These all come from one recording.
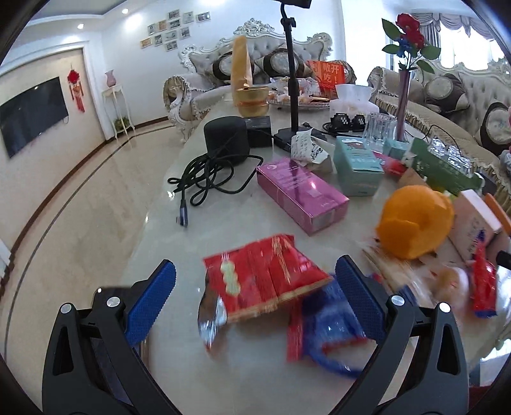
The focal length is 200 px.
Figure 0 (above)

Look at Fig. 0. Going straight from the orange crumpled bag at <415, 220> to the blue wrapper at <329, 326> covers 11 cm.
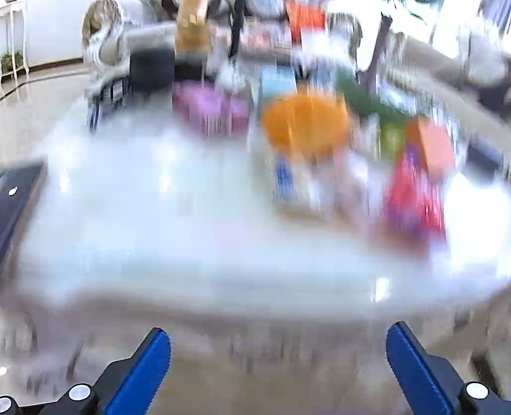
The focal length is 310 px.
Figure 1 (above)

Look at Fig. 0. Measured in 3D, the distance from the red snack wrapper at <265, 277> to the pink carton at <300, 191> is 12 cm.
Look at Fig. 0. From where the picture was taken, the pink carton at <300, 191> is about 22 cm away.
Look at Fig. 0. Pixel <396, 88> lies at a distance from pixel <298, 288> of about 183 cm.
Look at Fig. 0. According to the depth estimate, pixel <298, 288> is 12 cm from the camera.
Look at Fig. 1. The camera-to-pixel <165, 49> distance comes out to 43 cm.
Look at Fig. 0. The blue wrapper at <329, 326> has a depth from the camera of 10 cm.
